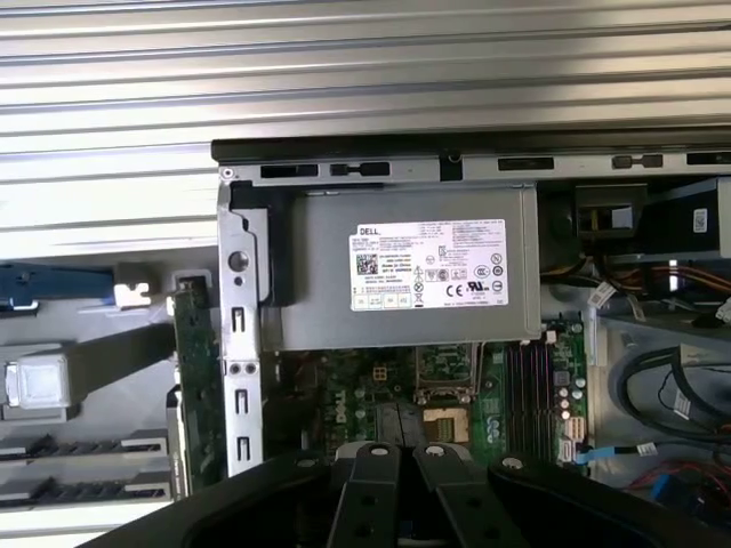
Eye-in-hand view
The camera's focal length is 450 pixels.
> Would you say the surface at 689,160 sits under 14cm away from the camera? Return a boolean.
false
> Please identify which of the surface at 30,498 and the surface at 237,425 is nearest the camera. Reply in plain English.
Comparing the surface at 30,498 and the surface at 237,425, the smaller distance from the camera belongs to the surface at 237,425.
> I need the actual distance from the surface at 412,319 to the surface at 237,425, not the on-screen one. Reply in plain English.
The direct distance between the surface at 412,319 and the surface at 237,425 works out to 9.7cm.
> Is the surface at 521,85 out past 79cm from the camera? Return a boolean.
false
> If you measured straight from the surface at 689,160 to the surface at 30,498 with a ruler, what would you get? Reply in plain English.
The real-world distance between the surface at 689,160 and the surface at 30,498 is approximately 49.9cm.
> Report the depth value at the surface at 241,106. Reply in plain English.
The surface at 241,106 lies at roughly 37.6cm from the camera.
